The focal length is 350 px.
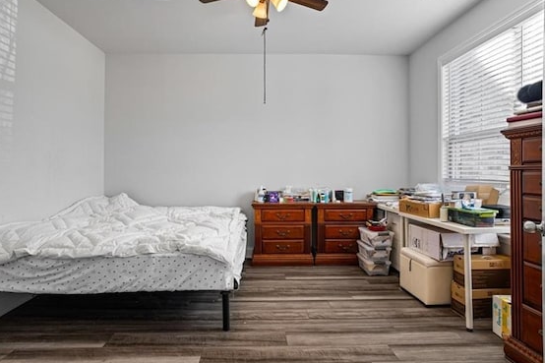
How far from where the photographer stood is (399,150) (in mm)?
4663

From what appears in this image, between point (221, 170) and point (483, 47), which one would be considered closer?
point (483, 47)

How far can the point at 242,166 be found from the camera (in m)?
4.55

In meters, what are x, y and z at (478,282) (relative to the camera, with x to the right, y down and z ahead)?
(1.48, 0.72, 2.55)

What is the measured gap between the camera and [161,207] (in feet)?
14.1

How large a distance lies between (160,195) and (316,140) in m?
2.18

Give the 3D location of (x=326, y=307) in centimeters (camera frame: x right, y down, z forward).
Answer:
(43, 102, 285)

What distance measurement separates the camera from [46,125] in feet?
10.6

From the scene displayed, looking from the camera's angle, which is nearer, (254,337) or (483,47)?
(254,337)

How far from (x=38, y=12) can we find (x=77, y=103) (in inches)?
39.2

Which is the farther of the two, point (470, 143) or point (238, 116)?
point (238, 116)

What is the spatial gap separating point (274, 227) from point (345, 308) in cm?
148

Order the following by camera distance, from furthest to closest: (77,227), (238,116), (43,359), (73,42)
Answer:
(238,116), (73,42), (77,227), (43,359)

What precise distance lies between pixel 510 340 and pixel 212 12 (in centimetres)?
346

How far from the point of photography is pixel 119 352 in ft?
6.93

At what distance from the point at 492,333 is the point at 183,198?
3481 mm

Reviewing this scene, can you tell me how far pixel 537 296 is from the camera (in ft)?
6.14

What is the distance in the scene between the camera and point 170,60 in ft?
14.7

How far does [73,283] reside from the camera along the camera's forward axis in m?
2.30

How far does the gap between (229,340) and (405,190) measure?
2.90m

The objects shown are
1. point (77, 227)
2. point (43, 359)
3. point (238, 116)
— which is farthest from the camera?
point (238, 116)

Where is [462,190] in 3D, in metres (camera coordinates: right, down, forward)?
(1.89, 0.09, 3.49)

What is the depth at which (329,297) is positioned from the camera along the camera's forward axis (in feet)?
10.1
